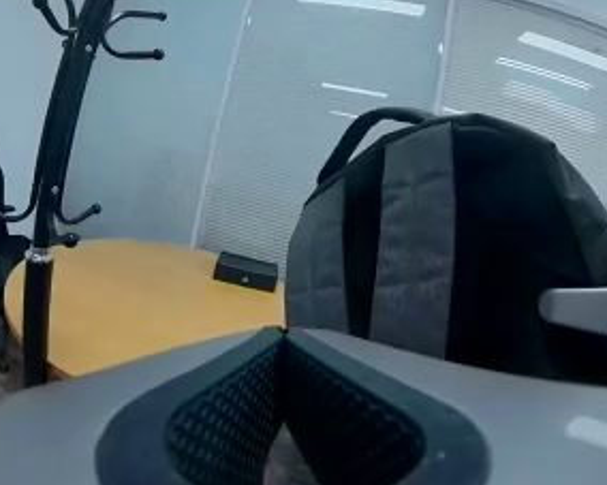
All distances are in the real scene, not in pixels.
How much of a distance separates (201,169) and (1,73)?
52.90 inches

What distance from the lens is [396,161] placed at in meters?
0.287

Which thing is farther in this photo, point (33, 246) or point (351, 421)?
point (33, 246)

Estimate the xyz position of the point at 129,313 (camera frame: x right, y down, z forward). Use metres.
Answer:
(-0.446, 0.197, 0.779)

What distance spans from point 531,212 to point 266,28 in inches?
68.21

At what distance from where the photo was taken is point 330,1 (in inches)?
55.66

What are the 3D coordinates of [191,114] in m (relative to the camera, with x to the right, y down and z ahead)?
(-0.622, -0.701, 1.616)

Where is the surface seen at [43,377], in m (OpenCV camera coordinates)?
(-0.485, 0.281, 0.505)

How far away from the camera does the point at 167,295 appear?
37.24 inches

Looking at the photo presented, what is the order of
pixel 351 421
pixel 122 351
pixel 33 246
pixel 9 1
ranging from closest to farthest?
pixel 351 421, pixel 33 246, pixel 122 351, pixel 9 1

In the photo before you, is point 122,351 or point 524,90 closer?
point 122,351

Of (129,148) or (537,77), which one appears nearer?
(537,77)

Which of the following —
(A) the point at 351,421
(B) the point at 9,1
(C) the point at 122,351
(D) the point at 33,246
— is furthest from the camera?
(B) the point at 9,1

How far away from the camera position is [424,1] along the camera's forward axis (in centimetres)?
134.5

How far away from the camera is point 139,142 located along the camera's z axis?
1690 millimetres

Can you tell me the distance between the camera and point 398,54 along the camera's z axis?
4.655 feet

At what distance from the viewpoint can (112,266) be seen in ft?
3.298

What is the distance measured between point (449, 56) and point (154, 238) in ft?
6.178

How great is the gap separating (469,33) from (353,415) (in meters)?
1.858

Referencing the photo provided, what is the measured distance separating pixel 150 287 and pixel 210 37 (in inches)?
55.93

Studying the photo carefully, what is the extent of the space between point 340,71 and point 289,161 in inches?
21.00

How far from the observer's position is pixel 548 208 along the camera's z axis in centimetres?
21.0

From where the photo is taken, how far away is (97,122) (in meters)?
1.716
